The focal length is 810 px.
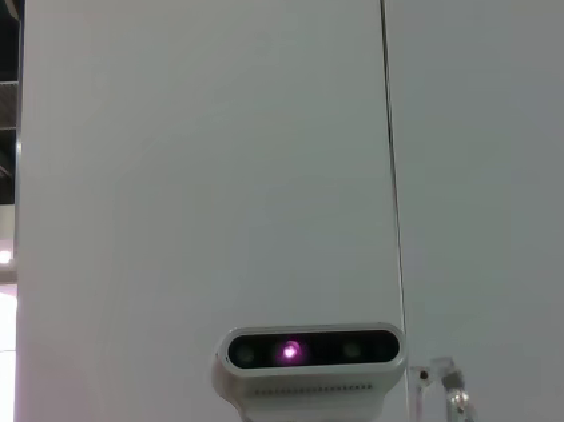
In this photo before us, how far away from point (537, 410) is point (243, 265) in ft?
1.09

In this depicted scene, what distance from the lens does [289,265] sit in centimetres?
84.3

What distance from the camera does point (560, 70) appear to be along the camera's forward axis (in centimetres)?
86.3

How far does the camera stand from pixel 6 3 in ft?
14.47

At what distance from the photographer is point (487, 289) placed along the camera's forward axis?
0.82m

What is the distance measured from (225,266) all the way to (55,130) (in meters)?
0.24

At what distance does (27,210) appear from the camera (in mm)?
887

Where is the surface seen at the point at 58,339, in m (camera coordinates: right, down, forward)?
(-0.228, 0.133, 0.850)

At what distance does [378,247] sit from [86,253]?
1.005 feet

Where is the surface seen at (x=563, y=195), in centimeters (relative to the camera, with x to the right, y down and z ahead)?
(29.4, -1.6, 83.1)

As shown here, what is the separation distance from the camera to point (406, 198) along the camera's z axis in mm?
847

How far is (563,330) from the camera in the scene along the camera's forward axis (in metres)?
0.80

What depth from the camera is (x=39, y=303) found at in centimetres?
86.1

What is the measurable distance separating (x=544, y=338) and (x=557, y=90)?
267 millimetres

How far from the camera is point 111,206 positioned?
2.881 feet

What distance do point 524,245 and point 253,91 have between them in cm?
33.4

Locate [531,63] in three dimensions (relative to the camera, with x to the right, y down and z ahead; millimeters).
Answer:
(269, -160, 868)

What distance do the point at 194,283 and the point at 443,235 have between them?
0.866ft
